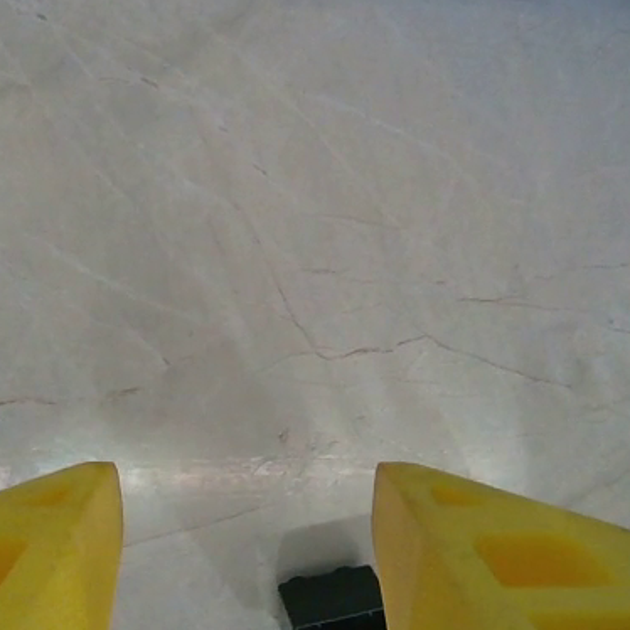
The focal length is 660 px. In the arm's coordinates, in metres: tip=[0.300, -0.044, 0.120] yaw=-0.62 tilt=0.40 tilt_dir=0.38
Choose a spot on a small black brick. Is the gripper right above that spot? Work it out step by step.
Small black brick: pixel (339, 608)
Where the gripper would land: (164, 329)
Offset right in the picture ≈ 0.048 m
Offset up in the picture ≈ -0.085 m
Picture right, in the arm's axes = (cos(yaw), sin(yaw)) = (cos(-0.62), sin(-0.62)) = (0.814, -0.581)
Picture up, in the arm's axes = (-sin(yaw), cos(yaw)) = (0.581, 0.814)
Move = offset right * picture right + offset up * picture up = 0.048 * (0.814, -0.581) + (-0.085) * (0.581, 0.814) = (-0.010, -0.097) m
Target = tip + move = (0.300, -0.044) + (-0.010, -0.097) = (0.290, -0.141) m
Length of the move = sqrt((-0.010)^2 + (-0.097)^2) = 0.098 m
Lined up (within 0.02 m)? 0.098 >= 0.02, so no
